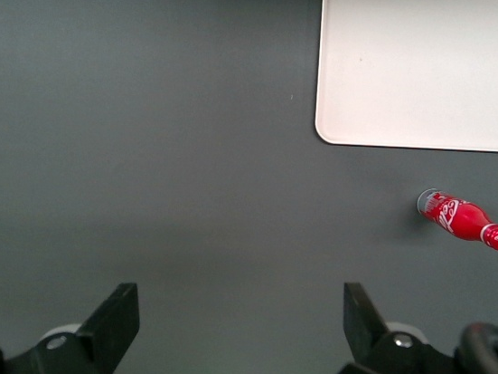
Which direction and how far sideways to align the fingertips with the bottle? 27.9 cm to the right
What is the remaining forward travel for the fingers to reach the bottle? About 31.2 cm
